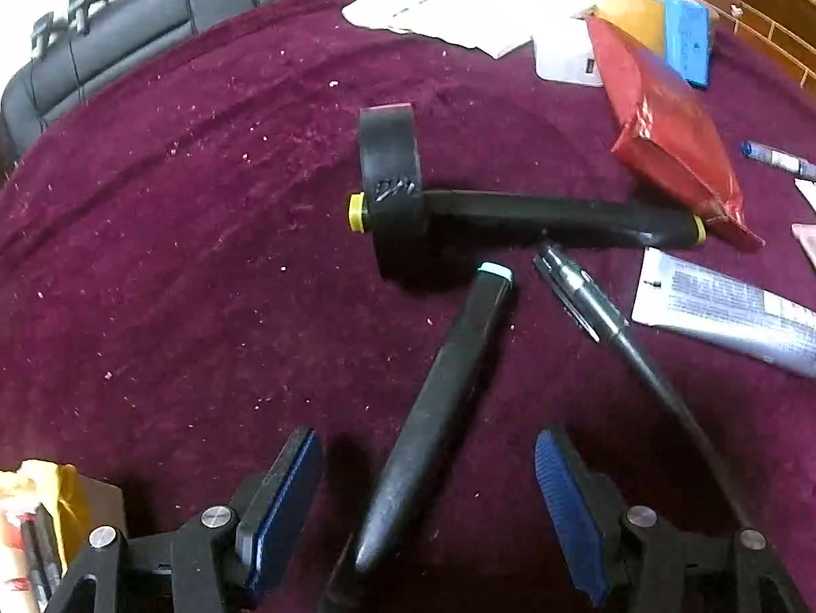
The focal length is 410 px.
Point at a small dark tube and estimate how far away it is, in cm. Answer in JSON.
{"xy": [402, 490], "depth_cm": 11.2}
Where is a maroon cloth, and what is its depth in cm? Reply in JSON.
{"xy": [167, 295], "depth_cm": 16.5}
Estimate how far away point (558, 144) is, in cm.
18.5
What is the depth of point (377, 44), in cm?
26.1
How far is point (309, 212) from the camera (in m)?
0.178
